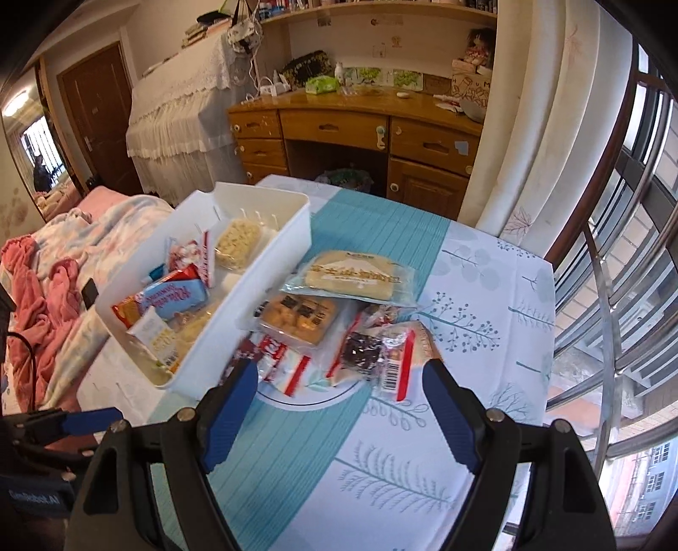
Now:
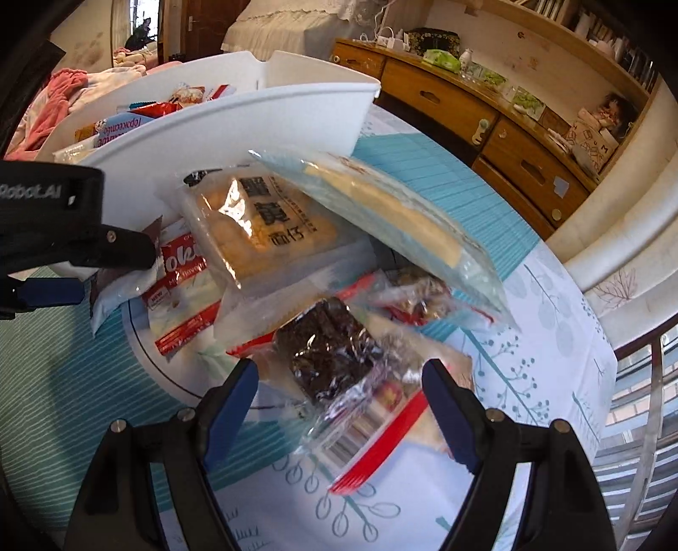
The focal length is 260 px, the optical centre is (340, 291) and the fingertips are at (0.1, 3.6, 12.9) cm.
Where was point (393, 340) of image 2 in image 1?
[382, 334]
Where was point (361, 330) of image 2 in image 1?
[368, 337]
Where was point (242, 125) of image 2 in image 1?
[260, 274]
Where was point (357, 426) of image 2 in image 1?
[390, 372]
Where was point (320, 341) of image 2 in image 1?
[357, 350]
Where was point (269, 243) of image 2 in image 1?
[314, 325]
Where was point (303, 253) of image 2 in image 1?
[329, 321]
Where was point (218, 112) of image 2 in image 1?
[248, 277]
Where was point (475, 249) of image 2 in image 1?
[397, 283]
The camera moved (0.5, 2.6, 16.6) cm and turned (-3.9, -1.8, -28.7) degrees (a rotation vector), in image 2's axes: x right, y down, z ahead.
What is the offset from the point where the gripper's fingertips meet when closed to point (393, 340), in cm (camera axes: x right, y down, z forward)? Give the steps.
Match in image 1: (382, 334)
Lens distortion: small
Corrected for the turn = (382, 334) rotated by (3.9, 1.8, 28.7) degrees = (368, 334)
Disparity in x = 368 - 393 = -25 px
Pixels from centre = 368 - 340 = 28 px
Depth = (focal length · move right - pixels from centre · move ahead) / disparity = (260 · 0.5 - 28 · 16.6) / (-25) = (130 - 464.8) / (-25) = -334.8 / (-25) = 13.4 cm
Right of the camera = (x - centre x) · depth / focal length = (393 - 340) · 13.4 / 260 = 2.7 cm
Down from the camera = (y - centre y) · depth / focal length = (340 - 291) · 13.4 / 260 = 2.5 cm
Offset = (right, down, depth) - fingertips = (2.7, 2.5, 13.4) - (0.1, 3.6, 12.9) = (2.6, -1.1, 0.5) cm
Between the fingers? maybe
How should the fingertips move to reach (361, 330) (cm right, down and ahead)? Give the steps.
Match in image 1: (368, 337)
Lens distortion: small
Corrected for the turn = (368, 337) rotated by (3.9, 1.8, 28.7) degrees = (355, 329)
Disparity in x = 355 - 361 = -6 px, too small to triangulate
Depth ≈ 11.6 cm
Right of the camera = (x - centre x) · depth / focal length = (361 - 340) · 11.6 / 260 = 0.9 cm
Down from the camera = (y - centre y) · depth / focal length = (330 - 291) · 11.6 / 260 = 1.7 cm
Offset = (right, down, depth) - fingertips = (0.9, 1.7, 11.6) - (0.1, 3.6, 12.9) = (0.8, -1.9, -1.3) cm
Between the fingers? no
